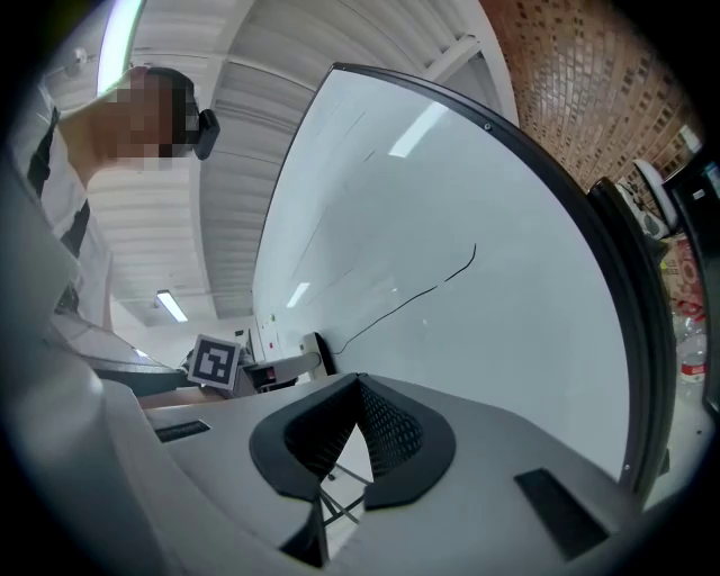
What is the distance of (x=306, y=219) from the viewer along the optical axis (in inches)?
13.69

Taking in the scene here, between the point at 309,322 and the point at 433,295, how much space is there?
28.7 cm

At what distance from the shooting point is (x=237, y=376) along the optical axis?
179mm

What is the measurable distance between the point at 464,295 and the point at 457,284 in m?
0.01

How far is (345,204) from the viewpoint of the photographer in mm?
245

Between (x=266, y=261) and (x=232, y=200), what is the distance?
1670 mm

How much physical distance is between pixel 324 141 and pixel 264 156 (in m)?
1.71

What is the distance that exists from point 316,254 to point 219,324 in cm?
451.3

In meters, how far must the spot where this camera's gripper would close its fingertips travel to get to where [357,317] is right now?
0.14

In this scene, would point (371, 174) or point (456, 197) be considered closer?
point (456, 197)

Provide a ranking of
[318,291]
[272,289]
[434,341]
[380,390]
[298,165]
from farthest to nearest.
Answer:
[272,289] > [298,165] > [318,291] > [434,341] > [380,390]

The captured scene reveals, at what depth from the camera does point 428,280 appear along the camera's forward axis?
15.9cm

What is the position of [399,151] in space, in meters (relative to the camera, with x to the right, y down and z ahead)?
(0.048, -0.160, 0.166)

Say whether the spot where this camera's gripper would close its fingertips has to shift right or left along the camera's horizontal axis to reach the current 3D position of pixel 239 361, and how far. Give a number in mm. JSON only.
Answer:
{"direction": "left", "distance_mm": 161}

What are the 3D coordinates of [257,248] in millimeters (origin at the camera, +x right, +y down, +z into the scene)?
(-1652, -620, 2451)

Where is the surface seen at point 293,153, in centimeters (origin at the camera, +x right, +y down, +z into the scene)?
(-19.9, -39.8, 41.0)

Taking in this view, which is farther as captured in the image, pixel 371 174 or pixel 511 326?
pixel 371 174

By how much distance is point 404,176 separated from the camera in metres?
0.17

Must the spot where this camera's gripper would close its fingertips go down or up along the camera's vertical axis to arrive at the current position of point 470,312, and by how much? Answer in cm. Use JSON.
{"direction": "up", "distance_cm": 3.1}

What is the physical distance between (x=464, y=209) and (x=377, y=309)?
14.6cm

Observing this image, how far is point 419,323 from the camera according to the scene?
16.9 centimetres

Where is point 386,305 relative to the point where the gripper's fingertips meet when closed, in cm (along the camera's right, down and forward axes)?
(3.9, -3.0, 9.4)

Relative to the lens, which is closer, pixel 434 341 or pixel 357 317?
pixel 434 341

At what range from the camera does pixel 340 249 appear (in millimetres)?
262

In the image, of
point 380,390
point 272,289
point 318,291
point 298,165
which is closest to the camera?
point 380,390

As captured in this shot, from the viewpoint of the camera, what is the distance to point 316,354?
0.27 meters

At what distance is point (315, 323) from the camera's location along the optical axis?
34.5 centimetres
